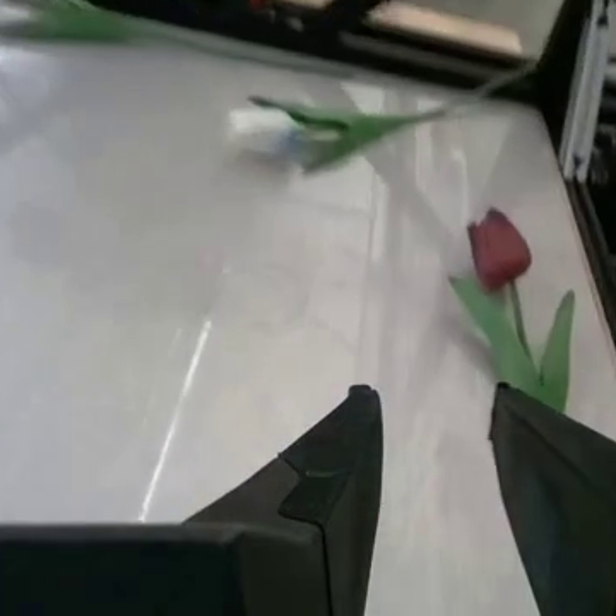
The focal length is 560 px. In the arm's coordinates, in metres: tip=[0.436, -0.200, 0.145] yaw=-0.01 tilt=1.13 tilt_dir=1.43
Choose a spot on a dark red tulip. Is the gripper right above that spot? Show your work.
Dark red tulip: pixel (498, 252)
Where the gripper would land: (323, 612)
Offset right in the image ~ 0.083 m
Offset up in the image ~ 0.195 m
Image right, in the arm's axes = (cos(yaw), sin(yaw)) = (cos(-0.01), sin(-0.01)) = (1.000, -0.010)
Image up, in the arm's axes = (-sin(yaw), cos(yaw)) = (0.010, 1.000)
Move = offset right * image right + offset up * image up = 0.083 * (1.000, -0.010) + 0.195 * (0.010, 1.000) = (0.085, 0.194) m
Target = tip + move = (0.436, -0.200) + (0.085, 0.194) = (0.521, -0.006) m
Length of the move = sqrt(0.085**2 + 0.194**2) = 0.212 m
Lined up (within 0.02 m)? 0.212 >= 0.02, so no
